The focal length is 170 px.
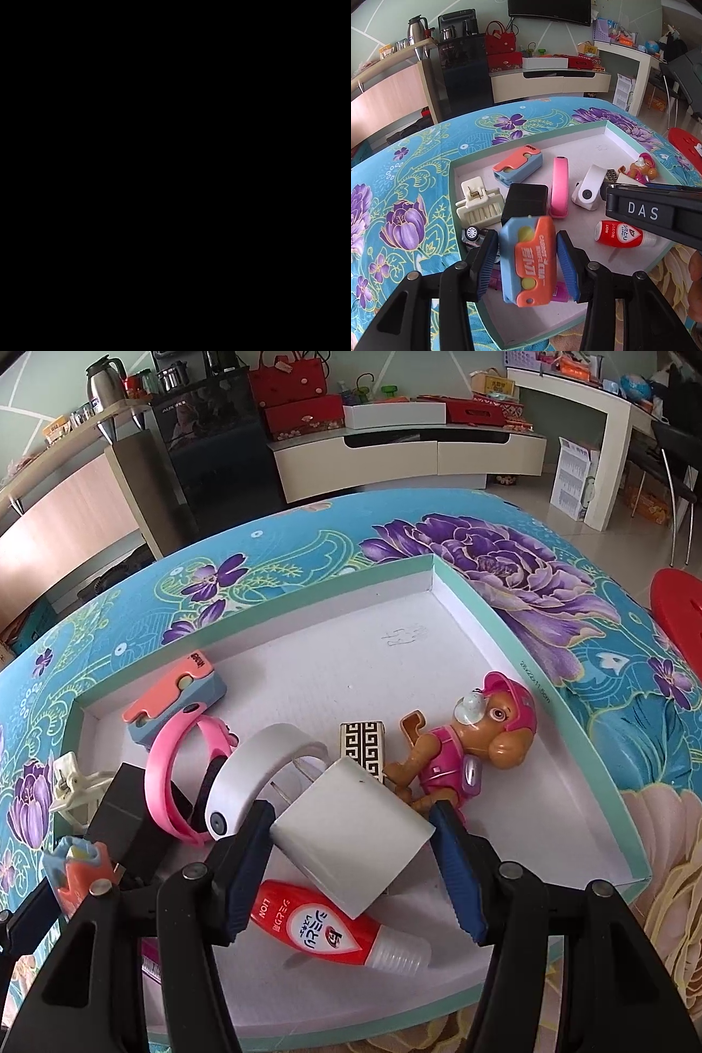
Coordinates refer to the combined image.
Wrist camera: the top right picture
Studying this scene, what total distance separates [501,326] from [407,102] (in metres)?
1.485

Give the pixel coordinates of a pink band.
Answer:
(560, 186)

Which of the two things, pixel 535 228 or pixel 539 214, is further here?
pixel 539 214

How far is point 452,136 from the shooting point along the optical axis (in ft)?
1.001

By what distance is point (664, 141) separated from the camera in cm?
29.2

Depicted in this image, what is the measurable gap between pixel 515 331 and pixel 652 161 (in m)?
0.266

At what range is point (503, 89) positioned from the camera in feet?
3.843

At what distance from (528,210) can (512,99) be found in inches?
51.27

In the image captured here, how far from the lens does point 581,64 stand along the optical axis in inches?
52.72

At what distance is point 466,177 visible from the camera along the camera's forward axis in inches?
9.04

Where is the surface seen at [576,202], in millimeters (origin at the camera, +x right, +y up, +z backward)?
(56, -30, -177)

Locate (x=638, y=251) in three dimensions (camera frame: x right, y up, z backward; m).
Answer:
(0.126, -0.081, -0.140)

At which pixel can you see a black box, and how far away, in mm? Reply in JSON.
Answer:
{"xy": [525, 202], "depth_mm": 155}

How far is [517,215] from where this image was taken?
0.139 meters

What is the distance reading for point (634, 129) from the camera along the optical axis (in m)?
0.319

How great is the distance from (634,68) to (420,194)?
9.506ft

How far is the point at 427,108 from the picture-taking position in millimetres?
1159

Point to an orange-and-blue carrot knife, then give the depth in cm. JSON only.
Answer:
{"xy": [529, 259], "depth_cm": 9.7}

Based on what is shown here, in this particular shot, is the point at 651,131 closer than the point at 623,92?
Yes

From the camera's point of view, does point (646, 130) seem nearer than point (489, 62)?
Yes
